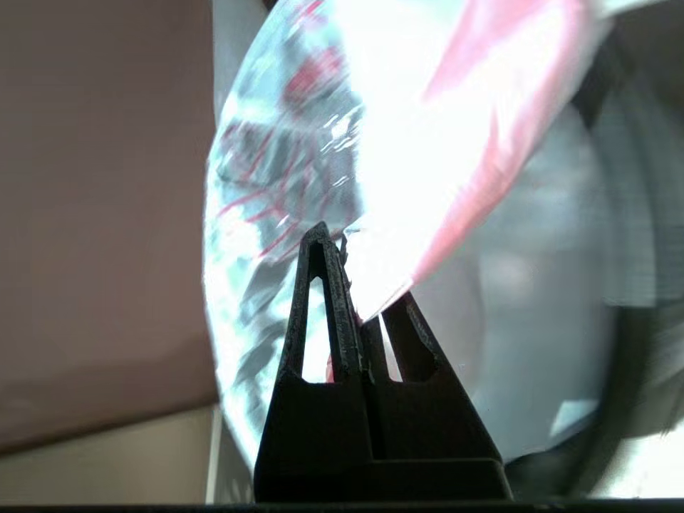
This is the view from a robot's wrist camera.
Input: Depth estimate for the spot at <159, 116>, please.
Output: 63.2 centimeters.
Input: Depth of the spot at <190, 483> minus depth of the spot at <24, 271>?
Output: 32.7 centimeters.
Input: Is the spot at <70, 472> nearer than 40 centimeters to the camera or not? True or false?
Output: False.
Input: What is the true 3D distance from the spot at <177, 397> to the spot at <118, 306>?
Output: 21.8 centimeters.
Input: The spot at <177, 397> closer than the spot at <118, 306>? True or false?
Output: False.
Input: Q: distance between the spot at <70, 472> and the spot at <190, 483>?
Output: 26.4 centimeters.
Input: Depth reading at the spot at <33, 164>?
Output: 55.2 centimeters.
